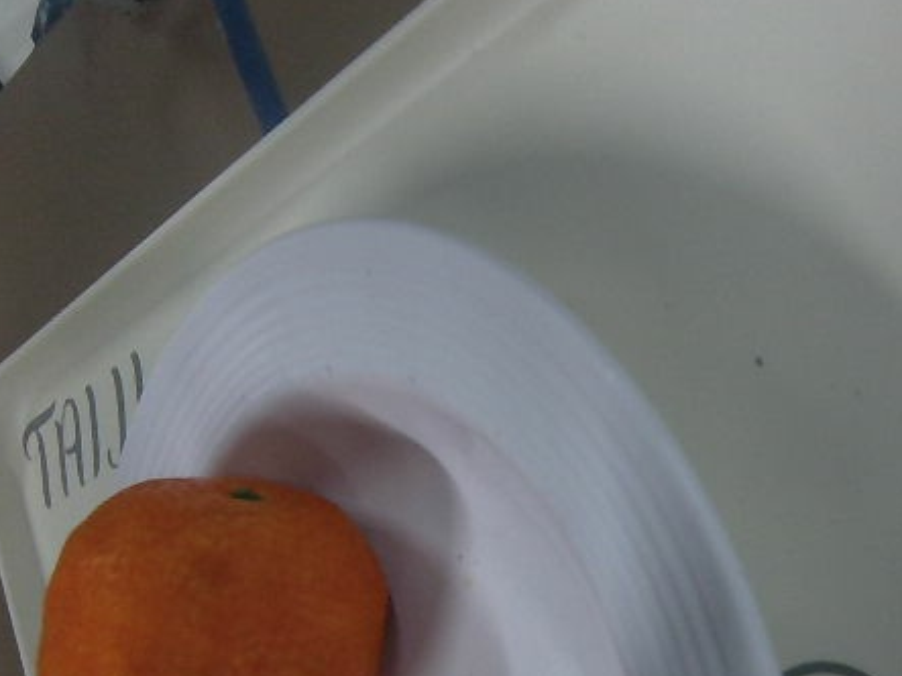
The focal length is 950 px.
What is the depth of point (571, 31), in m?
0.21
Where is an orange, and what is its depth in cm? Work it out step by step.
Location: (216, 607)
Endpoints: (43, 631), (377, 664)
Apparent size = sqrt((377 - 43)^2 + (664 - 631)^2) = 336 px
Physical size: about 6.5 cm
Depth = focal length * physical size / apparent size = 950 * 6.5 / 336 = 18.4 cm
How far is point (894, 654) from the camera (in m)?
0.18
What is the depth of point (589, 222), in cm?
20.7
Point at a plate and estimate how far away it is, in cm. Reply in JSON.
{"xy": [371, 365], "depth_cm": 16.9}
